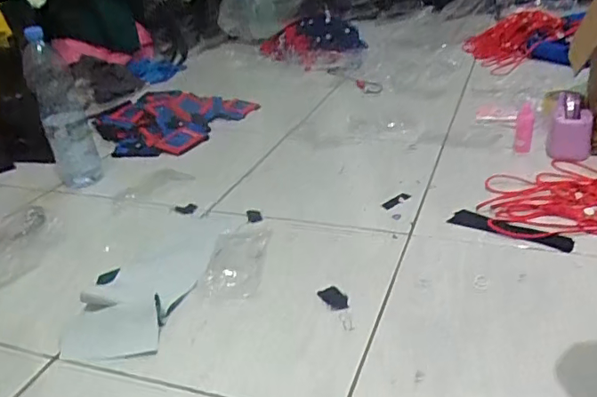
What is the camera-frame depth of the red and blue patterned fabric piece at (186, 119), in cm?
140.8
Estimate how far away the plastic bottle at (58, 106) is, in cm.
110.1
